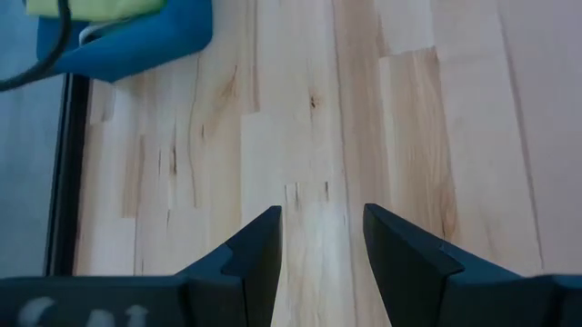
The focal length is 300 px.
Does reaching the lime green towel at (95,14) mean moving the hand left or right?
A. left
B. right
A. left
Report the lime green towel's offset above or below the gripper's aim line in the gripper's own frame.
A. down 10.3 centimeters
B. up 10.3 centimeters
B. up 10.3 centimeters
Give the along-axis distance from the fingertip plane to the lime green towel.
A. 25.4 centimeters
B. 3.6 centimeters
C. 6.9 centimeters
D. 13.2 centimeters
A. 25.4 centimeters
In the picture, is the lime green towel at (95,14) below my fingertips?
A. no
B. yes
A. no
